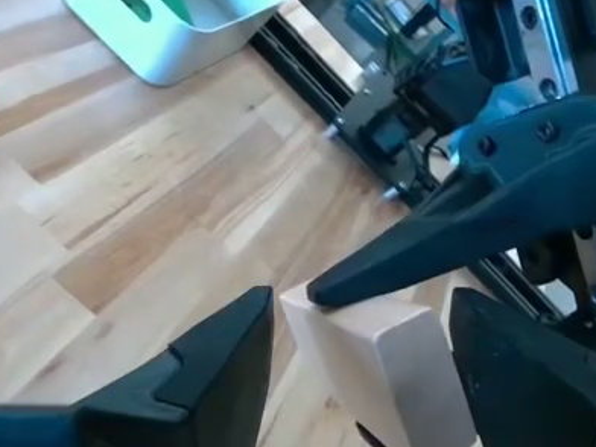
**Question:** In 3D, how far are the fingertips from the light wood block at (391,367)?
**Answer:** approx. 2.0 cm

